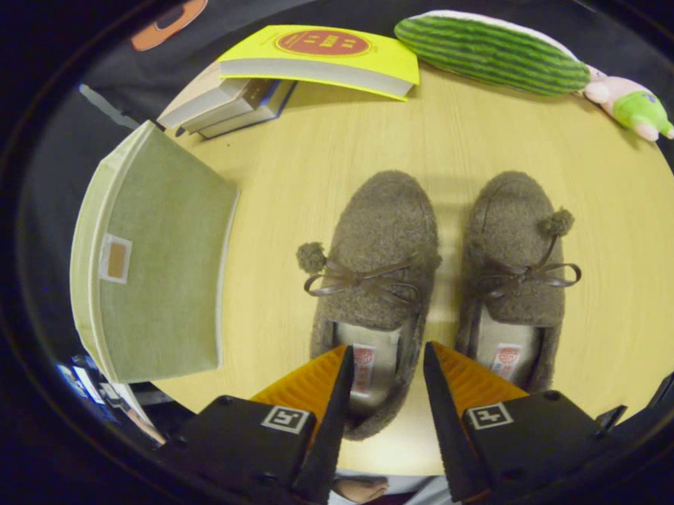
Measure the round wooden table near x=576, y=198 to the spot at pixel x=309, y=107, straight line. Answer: 38.1 cm
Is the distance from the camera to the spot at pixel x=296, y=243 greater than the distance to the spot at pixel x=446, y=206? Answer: yes
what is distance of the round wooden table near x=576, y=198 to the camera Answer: 16.3 cm
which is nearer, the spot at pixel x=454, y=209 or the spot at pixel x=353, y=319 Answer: the spot at pixel x=353, y=319
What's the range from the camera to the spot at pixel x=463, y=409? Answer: 6.4 cm
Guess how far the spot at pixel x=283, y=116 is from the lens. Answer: 31.6 cm
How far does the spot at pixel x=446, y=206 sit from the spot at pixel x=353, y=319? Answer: 14.9 cm
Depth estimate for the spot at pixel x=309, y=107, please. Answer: 30.3 cm
